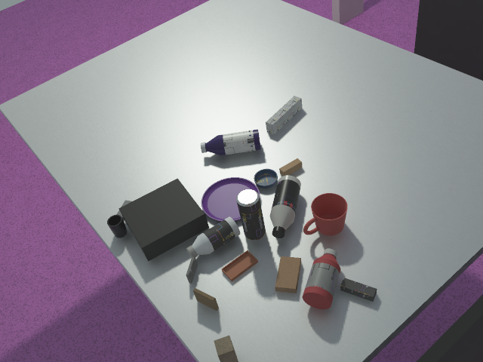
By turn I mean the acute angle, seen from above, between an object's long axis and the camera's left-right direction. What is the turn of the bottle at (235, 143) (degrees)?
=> 3
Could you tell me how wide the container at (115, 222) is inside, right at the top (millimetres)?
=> 33
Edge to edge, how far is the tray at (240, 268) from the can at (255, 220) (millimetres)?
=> 34
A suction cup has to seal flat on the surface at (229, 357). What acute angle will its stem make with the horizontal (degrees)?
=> 0
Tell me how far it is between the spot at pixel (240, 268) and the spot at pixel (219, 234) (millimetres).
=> 95
